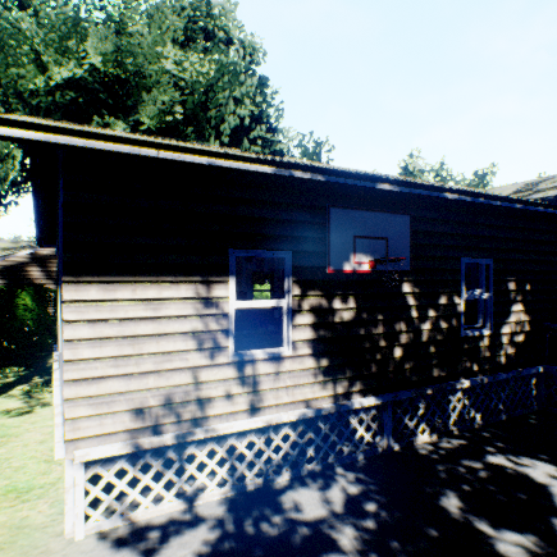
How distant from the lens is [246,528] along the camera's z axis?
5086 mm

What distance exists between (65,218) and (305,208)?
11.1ft

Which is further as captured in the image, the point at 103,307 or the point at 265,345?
the point at 265,345

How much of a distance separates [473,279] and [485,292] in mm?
2557

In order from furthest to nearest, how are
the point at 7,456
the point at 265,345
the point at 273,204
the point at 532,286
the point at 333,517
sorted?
the point at 265,345 → the point at 532,286 → the point at 7,456 → the point at 273,204 → the point at 333,517

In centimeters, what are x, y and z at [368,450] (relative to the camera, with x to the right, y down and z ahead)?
(160, 306, 721)

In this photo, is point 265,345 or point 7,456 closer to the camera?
point 7,456

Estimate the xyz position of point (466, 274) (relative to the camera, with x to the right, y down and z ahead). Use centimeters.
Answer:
(529, -10, 1144)

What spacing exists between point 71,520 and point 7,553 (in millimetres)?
682

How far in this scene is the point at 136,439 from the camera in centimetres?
522

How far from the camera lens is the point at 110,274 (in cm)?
513

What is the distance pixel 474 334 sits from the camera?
8420mm

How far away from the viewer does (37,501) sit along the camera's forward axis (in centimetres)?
580

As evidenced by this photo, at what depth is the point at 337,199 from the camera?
6.80 metres

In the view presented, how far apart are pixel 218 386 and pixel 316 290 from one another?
215 cm

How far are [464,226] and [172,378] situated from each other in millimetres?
6404

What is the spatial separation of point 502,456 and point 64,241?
7708 millimetres

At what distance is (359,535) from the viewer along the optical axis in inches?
193

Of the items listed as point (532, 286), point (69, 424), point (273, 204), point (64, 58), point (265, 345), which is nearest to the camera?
point (69, 424)

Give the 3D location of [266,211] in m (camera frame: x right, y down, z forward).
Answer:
(-0.17, -0.99, 6.18)

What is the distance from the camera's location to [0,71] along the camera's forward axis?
2191cm

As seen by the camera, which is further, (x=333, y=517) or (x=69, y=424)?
(x=333, y=517)

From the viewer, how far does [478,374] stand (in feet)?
27.9
